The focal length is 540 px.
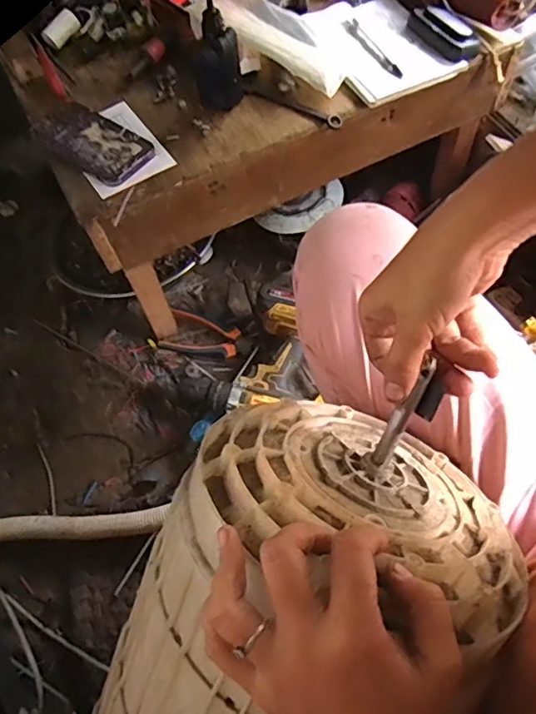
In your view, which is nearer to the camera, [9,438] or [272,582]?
[272,582]

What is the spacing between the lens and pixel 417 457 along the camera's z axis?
0.412 meters

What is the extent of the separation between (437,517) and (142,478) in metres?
0.561

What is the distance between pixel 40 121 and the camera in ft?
2.332

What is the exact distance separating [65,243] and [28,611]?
58.0 cm

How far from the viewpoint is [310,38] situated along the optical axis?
2.415 ft

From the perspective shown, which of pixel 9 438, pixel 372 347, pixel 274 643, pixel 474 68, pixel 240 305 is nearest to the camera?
pixel 274 643

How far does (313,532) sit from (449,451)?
0.213 m

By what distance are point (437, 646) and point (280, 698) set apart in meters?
0.078

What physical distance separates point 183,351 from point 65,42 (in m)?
0.491

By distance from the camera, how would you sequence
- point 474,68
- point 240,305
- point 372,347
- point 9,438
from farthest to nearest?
1. point 240,305
2. point 9,438
3. point 474,68
4. point 372,347

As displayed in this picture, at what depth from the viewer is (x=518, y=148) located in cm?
25.9

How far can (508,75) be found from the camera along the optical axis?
77.0 centimetres

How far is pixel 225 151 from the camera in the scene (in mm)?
678

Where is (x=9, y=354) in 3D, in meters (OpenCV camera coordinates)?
(-0.450, -0.005, 0.940)

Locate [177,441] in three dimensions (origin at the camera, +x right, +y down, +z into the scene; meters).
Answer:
(-0.139, 0.130, 0.831)

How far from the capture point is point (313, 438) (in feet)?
1.263

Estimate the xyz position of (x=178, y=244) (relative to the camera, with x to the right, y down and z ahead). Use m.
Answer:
(-0.121, -0.152, 0.729)

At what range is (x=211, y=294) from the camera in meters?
0.977

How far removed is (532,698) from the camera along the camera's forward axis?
0.951 feet

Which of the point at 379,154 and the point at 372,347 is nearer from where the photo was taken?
the point at 372,347

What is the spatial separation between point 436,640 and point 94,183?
60.4 cm
